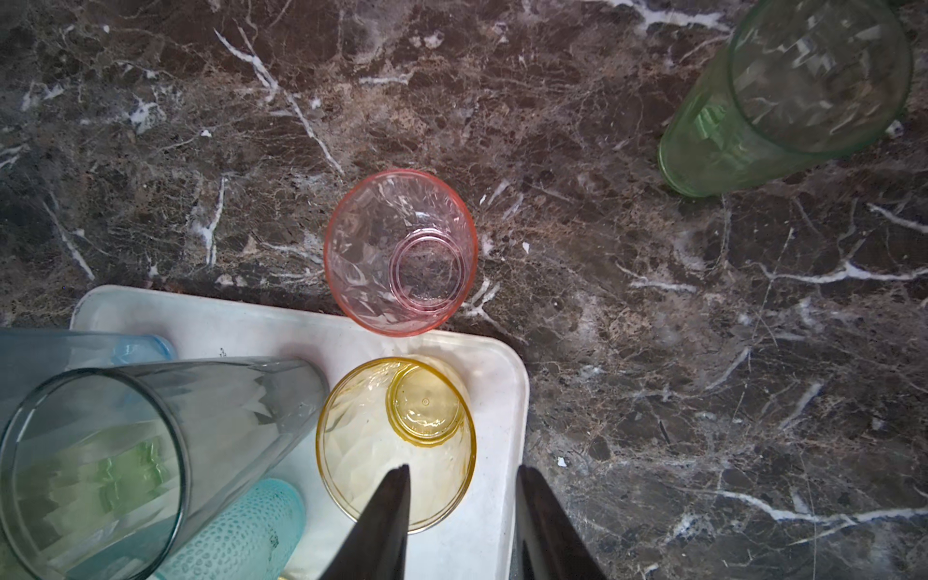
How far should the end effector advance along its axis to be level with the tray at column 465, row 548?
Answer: 8.2 cm
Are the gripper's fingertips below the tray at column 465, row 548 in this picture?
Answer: no
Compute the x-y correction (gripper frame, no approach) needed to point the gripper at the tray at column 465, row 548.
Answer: right: 0.3 cm, then down: 18.5 cm
